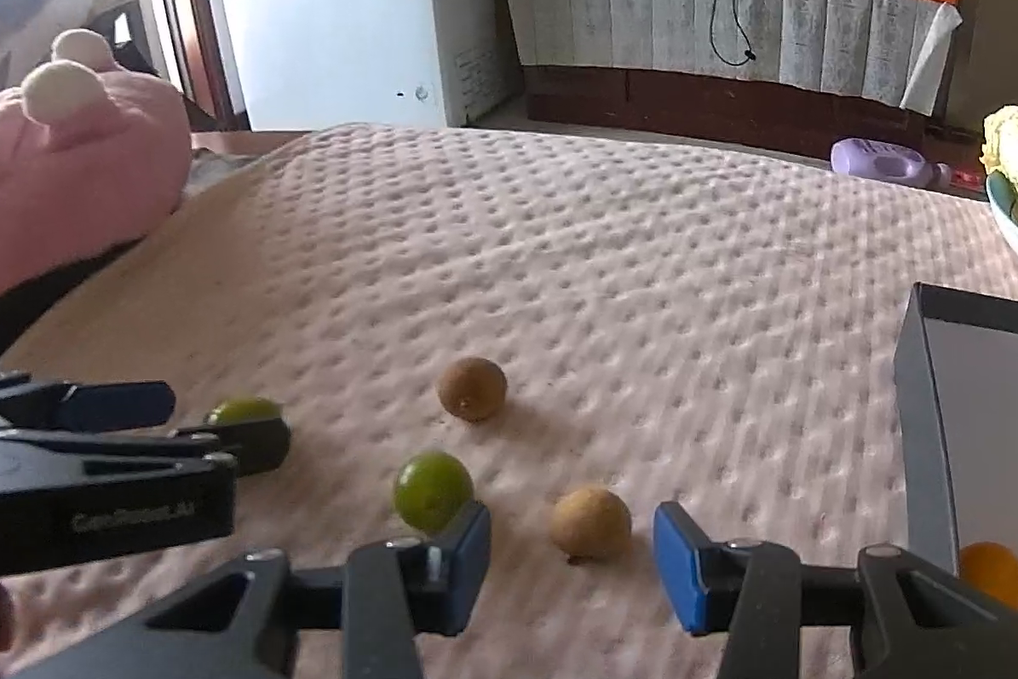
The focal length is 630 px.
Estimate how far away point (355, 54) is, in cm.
160.2
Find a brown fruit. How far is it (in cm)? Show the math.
Position in the image: (589, 524)
Opposite edges: (549, 524), (632, 524)
Size in the image = 632 - 549 = 83 px
Real size ≈ 2.6 cm
Distance = focal length × real size / size in the image = 630 × 2.6 / 83 = 19.7 cm
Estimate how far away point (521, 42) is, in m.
1.668
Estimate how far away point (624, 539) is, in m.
0.190
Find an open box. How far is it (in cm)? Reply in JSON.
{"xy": [925, 434], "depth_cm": 18.8}
